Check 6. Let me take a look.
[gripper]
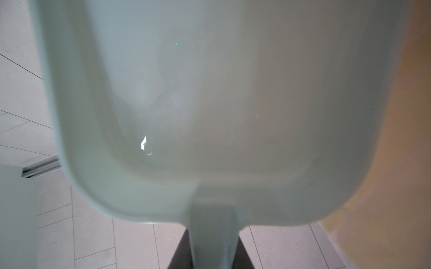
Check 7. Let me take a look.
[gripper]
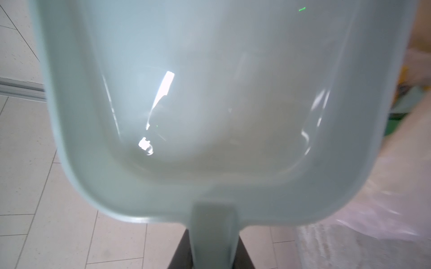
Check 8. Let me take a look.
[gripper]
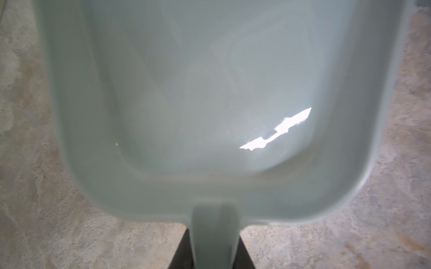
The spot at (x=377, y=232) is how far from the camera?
approximately 128 mm
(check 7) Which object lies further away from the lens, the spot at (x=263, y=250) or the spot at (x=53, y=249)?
the spot at (x=263, y=250)
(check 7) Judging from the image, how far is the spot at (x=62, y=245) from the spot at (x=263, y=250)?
approximately 511 mm
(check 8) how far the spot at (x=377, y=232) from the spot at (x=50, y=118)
approximately 311 mm
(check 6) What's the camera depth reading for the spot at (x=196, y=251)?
approximately 65 mm
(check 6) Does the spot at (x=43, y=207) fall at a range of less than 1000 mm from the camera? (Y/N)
Y
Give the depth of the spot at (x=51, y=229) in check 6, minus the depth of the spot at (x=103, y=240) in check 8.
316 mm
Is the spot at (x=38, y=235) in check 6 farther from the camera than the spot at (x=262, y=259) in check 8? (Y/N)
Y
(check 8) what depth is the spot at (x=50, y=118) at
approximately 144 mm
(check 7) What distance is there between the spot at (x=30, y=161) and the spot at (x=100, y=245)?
approximately 265 mm
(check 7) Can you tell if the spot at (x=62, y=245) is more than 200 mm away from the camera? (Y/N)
Y
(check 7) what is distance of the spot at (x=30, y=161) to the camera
approximately 377 mm
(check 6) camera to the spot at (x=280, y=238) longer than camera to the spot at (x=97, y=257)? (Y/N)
N
